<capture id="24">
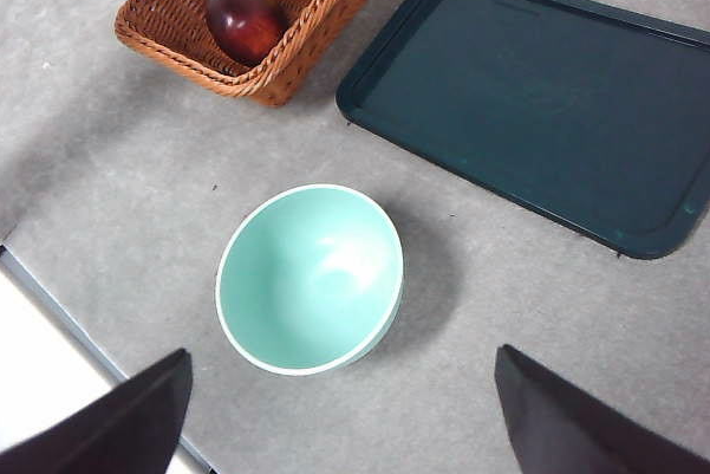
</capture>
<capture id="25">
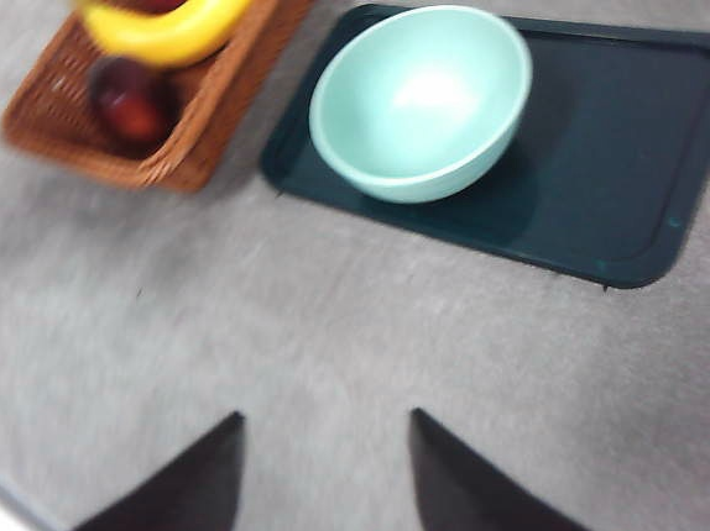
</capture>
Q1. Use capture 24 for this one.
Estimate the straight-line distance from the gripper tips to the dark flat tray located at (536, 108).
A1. 30.9 cm

